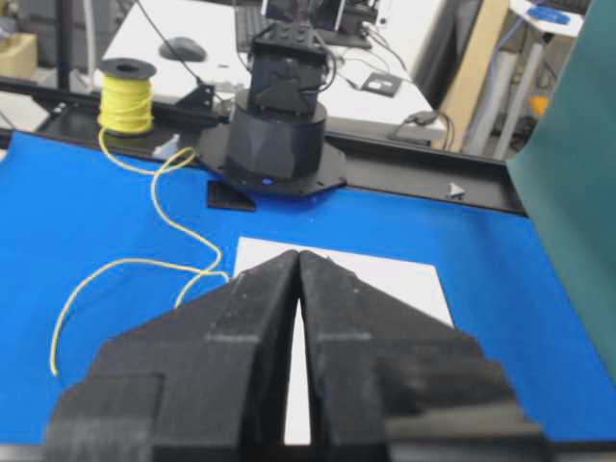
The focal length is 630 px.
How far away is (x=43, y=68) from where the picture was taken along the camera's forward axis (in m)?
2.93

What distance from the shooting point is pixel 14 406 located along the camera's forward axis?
429mm

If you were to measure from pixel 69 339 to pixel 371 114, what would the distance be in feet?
2.38

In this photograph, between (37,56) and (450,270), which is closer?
(450,270)

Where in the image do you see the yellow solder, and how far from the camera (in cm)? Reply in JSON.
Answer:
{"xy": [164, 216], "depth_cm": 66.0}

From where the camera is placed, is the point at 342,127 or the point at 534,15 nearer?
the point at 342,127

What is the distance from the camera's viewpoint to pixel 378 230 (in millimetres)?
709

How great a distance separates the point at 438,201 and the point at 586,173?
0.745 feet

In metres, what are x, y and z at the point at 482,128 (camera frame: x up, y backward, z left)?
(0.434, -2.435, -0.695)

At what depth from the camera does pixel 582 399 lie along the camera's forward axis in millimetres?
515

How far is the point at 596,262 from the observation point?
55.5 centimetres

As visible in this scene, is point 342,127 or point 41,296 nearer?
point 41,296

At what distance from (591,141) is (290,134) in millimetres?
301

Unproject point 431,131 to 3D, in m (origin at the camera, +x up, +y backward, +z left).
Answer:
(0.184, -1.062, -0.216)

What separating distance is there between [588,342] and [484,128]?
1982mm

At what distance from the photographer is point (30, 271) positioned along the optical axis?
0.56 metres

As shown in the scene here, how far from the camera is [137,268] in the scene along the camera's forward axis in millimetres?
575

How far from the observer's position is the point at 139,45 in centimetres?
122.8
